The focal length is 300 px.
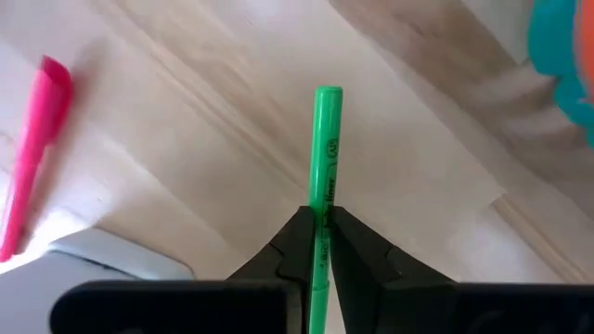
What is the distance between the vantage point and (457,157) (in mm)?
155

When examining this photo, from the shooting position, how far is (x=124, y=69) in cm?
16.0

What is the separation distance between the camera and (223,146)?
164 millimetres

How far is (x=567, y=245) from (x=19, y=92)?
1.029 feet

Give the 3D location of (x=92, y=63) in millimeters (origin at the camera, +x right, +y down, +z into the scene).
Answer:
(-112, -57, 161)

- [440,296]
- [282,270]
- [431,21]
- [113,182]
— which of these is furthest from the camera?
[113,182]

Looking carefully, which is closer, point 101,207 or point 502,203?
point 502,203

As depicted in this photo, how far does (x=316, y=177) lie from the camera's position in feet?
0.327

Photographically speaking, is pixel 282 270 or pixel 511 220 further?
pixel 511 220

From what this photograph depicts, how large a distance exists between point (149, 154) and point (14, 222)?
10.1 centimetres

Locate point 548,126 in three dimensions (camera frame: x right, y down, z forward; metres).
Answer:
(0.124, -0.021, 0.148)

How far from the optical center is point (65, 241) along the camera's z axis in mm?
166

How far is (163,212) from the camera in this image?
0.578 ft

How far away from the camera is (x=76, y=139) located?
0.560 feet

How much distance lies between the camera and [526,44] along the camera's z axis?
141 mm

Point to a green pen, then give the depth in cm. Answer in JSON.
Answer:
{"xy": [324, 177], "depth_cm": 9.9}

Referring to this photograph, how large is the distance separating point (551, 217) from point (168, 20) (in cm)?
22.5

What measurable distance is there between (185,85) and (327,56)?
76mm
